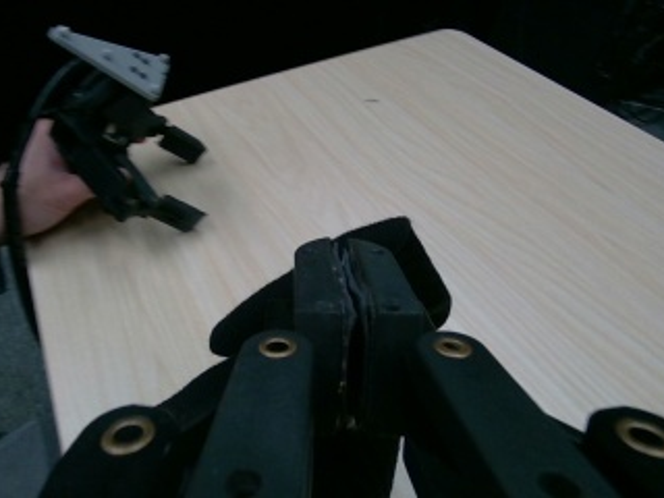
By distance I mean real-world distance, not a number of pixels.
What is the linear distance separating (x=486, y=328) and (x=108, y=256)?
11.51 inches

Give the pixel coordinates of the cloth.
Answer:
(401,254)

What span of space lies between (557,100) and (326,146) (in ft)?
0.90

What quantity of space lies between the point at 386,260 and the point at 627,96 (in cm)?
156.5

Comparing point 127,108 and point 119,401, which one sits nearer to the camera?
point 119,401

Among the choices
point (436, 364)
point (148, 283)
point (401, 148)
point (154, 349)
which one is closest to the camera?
point (436, 364)

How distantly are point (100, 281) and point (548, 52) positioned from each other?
1.35 m

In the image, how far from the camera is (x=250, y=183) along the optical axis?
415mm

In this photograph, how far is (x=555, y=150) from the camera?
463 mm

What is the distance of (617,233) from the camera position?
39.2cm

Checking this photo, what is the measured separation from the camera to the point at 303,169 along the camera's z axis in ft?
1.41

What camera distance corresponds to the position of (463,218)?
393 millimetres

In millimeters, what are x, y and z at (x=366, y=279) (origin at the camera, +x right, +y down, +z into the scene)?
(7, 6, 90)

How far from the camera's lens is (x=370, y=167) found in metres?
0.43

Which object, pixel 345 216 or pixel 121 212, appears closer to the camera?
pixel 121 212

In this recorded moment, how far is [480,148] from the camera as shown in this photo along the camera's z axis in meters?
0.46

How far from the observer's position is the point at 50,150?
0.32 m

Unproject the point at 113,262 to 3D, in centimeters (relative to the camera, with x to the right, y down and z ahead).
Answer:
(-17.4, 1.1, 34.5)
